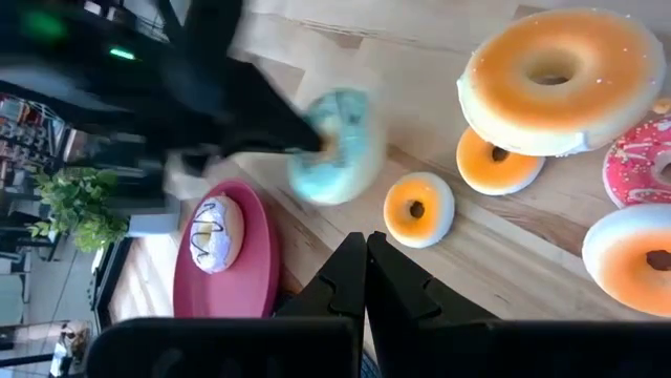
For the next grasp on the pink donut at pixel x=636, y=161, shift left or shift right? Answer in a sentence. Relative to the end effector, the pink donut at pixel x=636, y=161 falls on the right.
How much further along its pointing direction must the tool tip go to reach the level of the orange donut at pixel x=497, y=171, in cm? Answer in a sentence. Looking down the gripper's axis, the fingertips are behind the orange donut at pixel x=497, y=171 by 8.8 cm.
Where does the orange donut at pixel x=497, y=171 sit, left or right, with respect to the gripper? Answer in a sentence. Aligning the TCP with the orange donut at pixel x=497, y=171 requires a shift to the right.
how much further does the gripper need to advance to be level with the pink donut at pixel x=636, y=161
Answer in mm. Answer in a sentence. For the fingertips to be even with the pink donut at pixel x=636, y=161, the arm must advance 50 mm.
